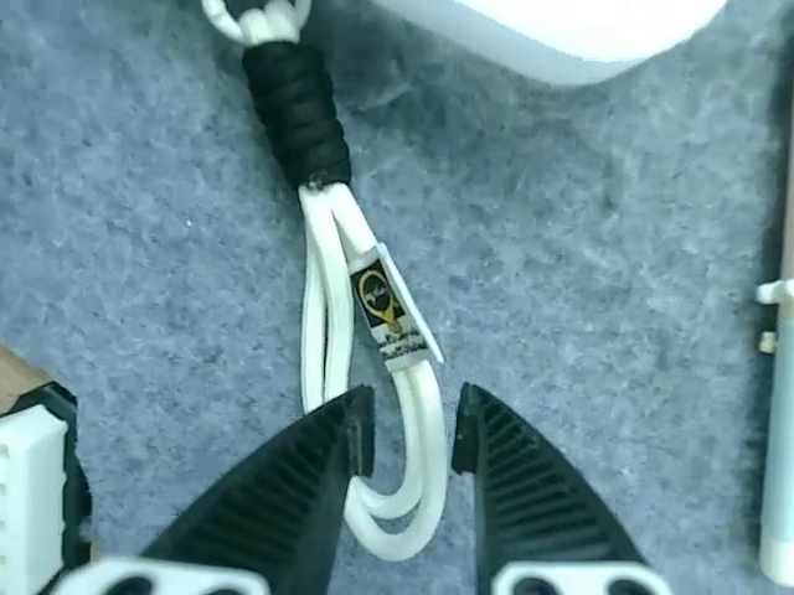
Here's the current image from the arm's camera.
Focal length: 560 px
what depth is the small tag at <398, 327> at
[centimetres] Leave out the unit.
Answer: 12.7
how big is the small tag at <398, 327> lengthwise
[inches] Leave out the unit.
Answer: 1.1
